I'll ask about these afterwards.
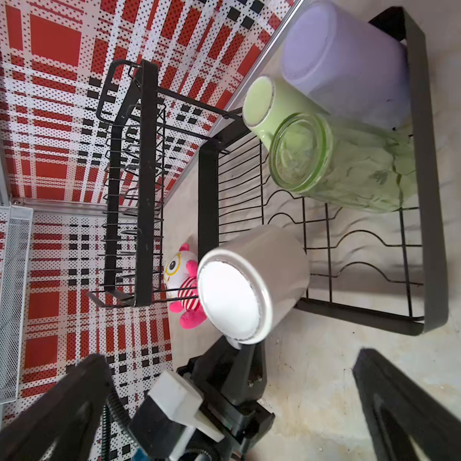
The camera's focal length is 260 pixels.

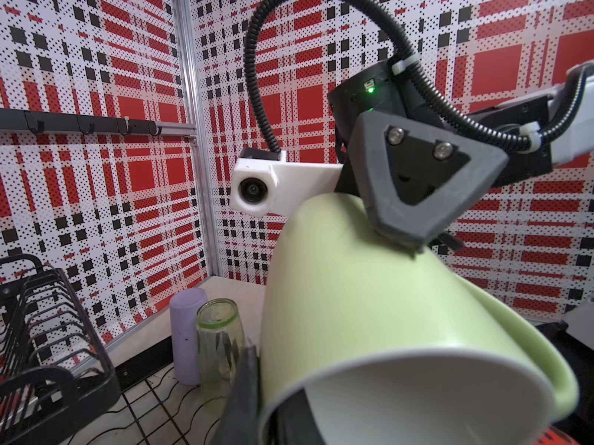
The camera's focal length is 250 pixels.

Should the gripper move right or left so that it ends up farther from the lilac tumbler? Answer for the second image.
right

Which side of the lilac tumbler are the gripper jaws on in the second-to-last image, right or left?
left

